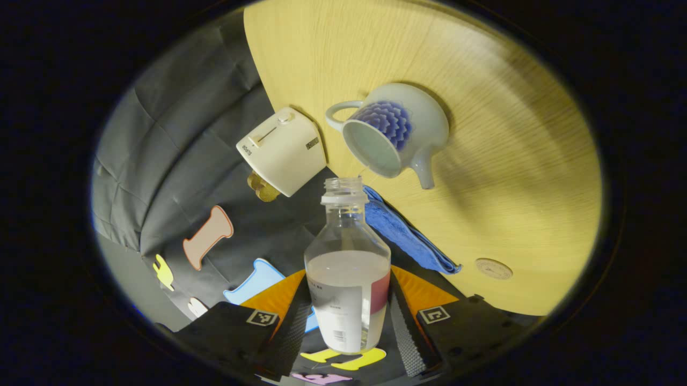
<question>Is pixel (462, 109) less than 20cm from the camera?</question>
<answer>Yes.</answer>
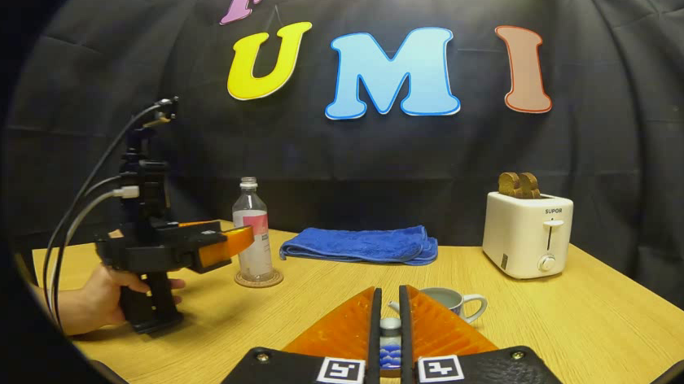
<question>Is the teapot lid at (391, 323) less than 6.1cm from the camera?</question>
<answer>No.</answer>
